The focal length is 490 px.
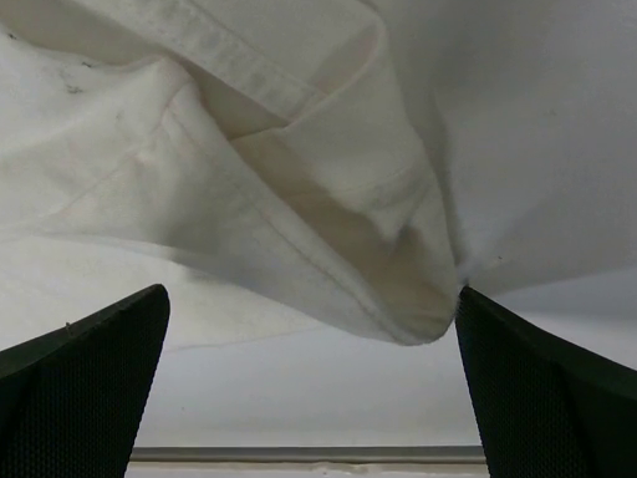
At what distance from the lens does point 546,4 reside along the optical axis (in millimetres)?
83

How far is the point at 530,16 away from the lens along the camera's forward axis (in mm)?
85

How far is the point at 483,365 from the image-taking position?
122mm

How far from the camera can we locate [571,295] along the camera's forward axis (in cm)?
13.3

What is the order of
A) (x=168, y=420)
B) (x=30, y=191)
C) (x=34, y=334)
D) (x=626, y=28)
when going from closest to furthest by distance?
(x=626, y=28) → (x=30, y=191) → (x=34, y=334) → (x=168, y=420)

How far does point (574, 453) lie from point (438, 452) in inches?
6.60

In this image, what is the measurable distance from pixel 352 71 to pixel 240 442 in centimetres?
24.2

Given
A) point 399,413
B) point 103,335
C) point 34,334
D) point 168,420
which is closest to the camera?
point 103,335

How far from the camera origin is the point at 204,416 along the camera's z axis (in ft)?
0.856

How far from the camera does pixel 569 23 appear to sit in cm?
8.4

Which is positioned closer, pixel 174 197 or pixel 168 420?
pixel 174 197

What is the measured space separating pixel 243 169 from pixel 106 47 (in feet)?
0.130

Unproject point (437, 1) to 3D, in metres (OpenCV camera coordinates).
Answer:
(0.021, -0.043, 0.087)

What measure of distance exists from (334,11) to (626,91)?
5.8 centimetres

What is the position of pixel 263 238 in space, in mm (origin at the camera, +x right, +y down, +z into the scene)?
(-13, 0, 120)

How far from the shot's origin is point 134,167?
4.81 inches

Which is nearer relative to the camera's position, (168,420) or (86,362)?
(86,362)

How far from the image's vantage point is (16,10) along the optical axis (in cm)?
10.4

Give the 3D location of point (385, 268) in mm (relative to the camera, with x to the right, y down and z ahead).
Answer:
(18, 8, 130)

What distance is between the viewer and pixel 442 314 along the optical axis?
139 mm

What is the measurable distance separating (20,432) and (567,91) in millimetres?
115

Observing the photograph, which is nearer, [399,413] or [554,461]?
[554,461]

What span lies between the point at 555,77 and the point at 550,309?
0.241 ft
